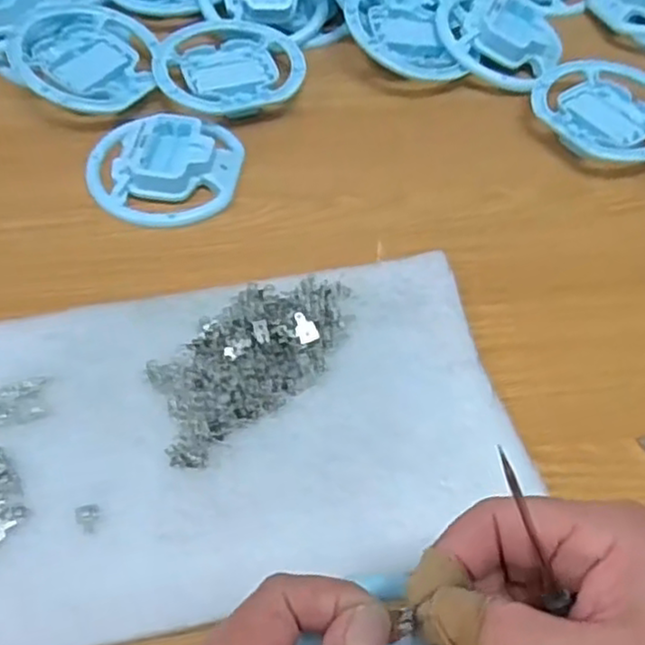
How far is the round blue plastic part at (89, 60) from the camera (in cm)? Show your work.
Opposite edges: (5, 56), (151, 56)
True size ≈ 10.2 cm
Apparent size = 151 - 5 = 146 px
Focal length ≈ 710 px
Depth = focal length × true size / apparent size = 710 × 10.2 / 146 = 49.6 cm
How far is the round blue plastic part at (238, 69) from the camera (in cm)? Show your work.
Opposite edges: (151, 69), (306, 69)
True size ≈ 11.1 cm
Apparent size = 306 - 151 = 155 px
Depth = focal length × true size / apparent size = 710 × 11.1 / 155 = 50.8 cm
